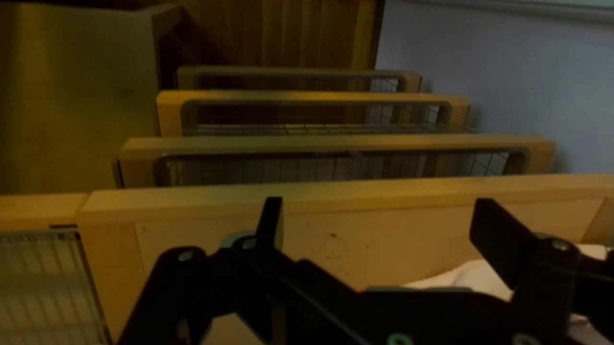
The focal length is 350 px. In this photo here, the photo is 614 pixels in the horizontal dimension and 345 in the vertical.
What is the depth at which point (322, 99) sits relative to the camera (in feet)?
2.102

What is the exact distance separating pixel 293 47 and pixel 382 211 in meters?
0.952

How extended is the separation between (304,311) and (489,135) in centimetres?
46.6

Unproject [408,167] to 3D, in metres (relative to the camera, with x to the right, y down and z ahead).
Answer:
(0.136, -0.009, 0.477)

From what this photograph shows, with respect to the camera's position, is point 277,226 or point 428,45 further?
point 428,45

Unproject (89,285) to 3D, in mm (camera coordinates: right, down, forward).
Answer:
(-212, 108, 341)

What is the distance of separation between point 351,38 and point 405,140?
83.7 cm

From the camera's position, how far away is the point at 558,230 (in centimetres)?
40.8

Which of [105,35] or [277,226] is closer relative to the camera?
[277,226]

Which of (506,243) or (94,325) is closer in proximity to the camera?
(506,243)

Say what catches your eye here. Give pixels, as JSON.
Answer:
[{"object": "wire shelf", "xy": [38, 288]}]

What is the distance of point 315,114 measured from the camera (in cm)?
69.0

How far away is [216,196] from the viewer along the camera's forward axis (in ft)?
1.058

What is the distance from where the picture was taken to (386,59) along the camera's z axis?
1132 millimetres

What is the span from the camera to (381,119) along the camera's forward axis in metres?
0.717

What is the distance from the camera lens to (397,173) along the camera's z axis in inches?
18.78

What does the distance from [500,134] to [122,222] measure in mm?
466

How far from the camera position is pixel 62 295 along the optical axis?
342 millimetres
